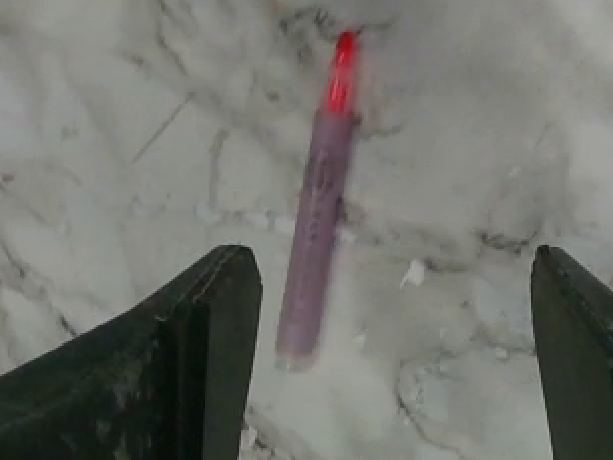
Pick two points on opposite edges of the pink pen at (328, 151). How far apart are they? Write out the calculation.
Real size ≈ 10.8 cm
Edge pixels: (293, 366), (348, 31)
Size in the image = √((348 - 293)² + (366 - 31)²) = 339 px
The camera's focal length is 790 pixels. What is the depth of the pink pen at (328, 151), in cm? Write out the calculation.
Depth = focal length × real size / size in the image = 790 × 10.8 / 339 = 25.2 cm
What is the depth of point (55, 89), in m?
0.269
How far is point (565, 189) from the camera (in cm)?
23.5
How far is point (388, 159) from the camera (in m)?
0.246
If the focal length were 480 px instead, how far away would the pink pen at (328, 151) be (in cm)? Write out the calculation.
Depth = focal length × real size / size in the image = 480 × 10.8 / 339 = 15.3 cm
